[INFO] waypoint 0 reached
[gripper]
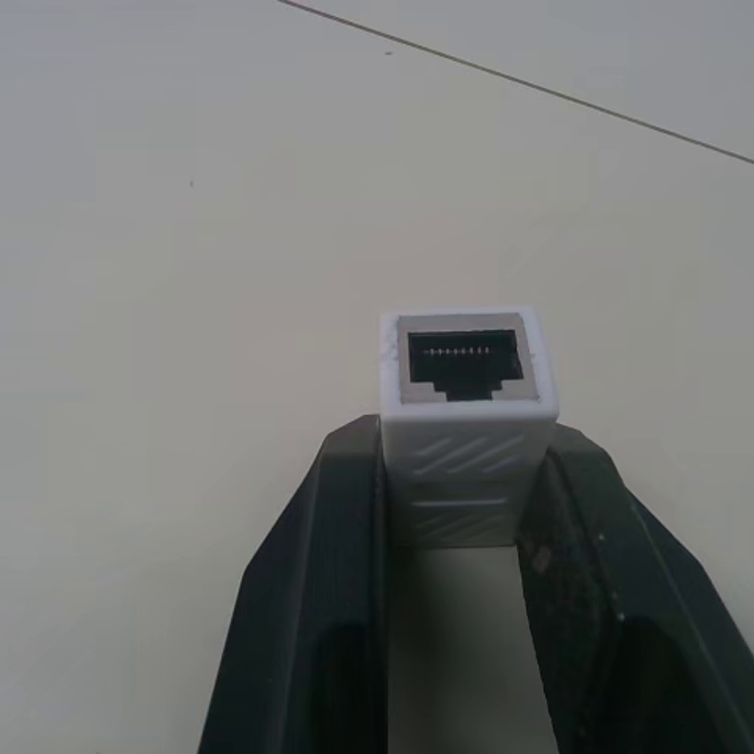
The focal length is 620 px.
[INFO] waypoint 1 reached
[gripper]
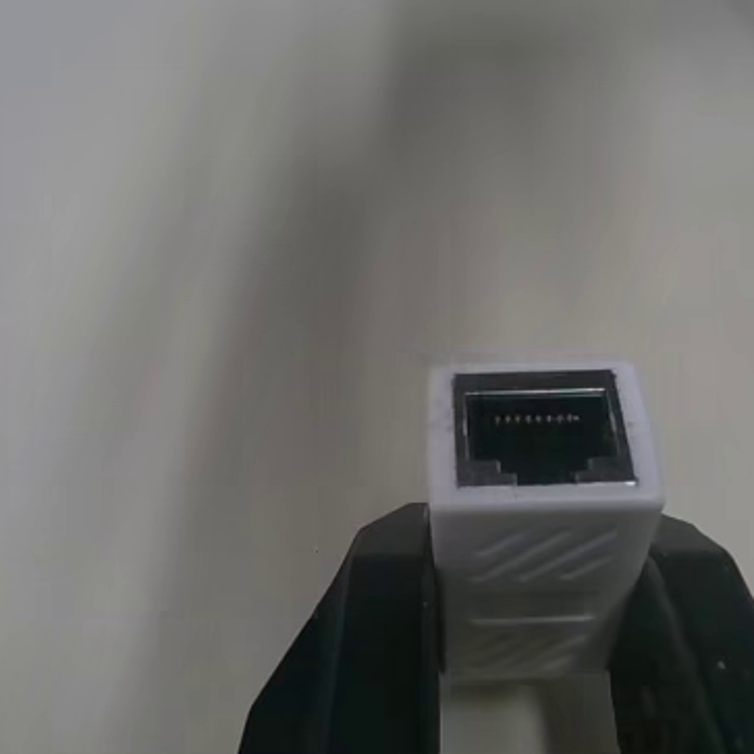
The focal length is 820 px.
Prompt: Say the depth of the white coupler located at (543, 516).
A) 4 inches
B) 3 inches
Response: B

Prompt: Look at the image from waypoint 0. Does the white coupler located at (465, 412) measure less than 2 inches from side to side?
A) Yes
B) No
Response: A

